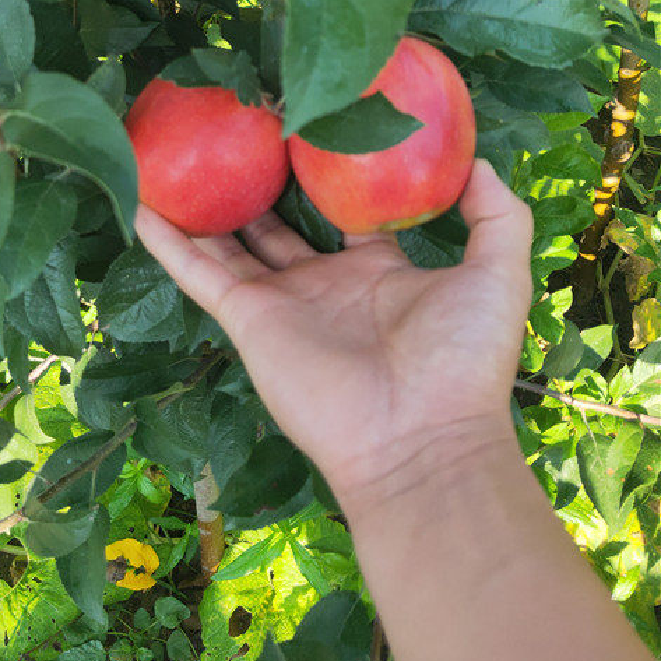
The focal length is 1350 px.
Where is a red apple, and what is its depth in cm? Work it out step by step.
Pixel: (404, 162)
Edge pixels: (337, 225), (460, 76)
Span in pixels = √((460 - 337)² + (225 - 76)²) = 193 px
True span ≈ 7.9 cm
Distance from the camera = focal length · true span / span in pixels = 1350 · 7.9 / 193 = 55.3 cm
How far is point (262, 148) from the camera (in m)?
0.56
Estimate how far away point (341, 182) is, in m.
0.55
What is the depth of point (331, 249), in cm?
65.2
